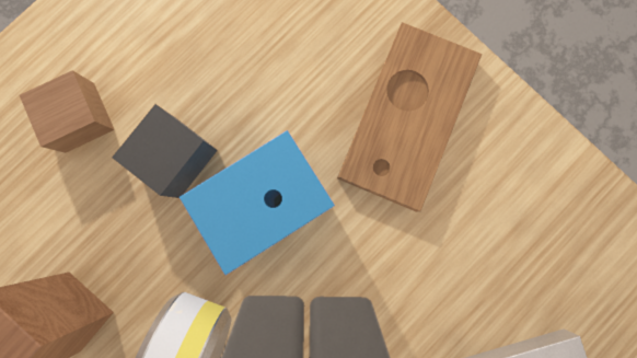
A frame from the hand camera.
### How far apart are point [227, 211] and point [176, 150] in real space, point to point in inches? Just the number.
2

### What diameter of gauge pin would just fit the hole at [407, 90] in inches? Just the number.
1

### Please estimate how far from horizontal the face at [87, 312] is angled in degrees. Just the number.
90

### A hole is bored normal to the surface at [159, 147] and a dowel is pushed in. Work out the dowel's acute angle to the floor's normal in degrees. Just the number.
0

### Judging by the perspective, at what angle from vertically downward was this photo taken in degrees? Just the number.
4

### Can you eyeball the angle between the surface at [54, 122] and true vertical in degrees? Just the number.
90

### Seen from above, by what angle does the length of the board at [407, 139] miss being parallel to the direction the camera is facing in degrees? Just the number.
24

